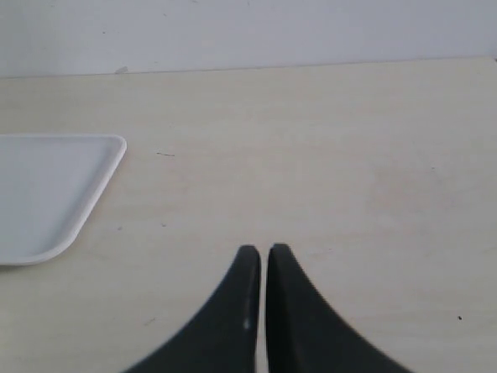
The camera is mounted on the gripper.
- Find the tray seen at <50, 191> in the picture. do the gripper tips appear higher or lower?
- The gripper tips are lower in the picture.
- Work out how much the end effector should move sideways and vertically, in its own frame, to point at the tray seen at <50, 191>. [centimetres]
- Go 21.9 centimetres left and 10.3 centimetres down.
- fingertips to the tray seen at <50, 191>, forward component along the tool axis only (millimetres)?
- 293 millimetres from the fingertips.
